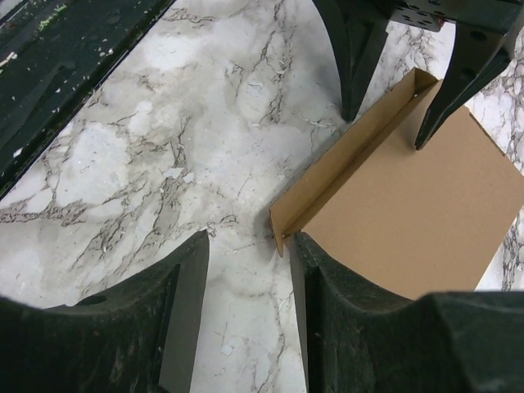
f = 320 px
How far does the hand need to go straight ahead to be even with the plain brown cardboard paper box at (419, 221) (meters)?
0.056 meters
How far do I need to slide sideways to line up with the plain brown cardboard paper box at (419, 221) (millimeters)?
Right: 124 millimeters
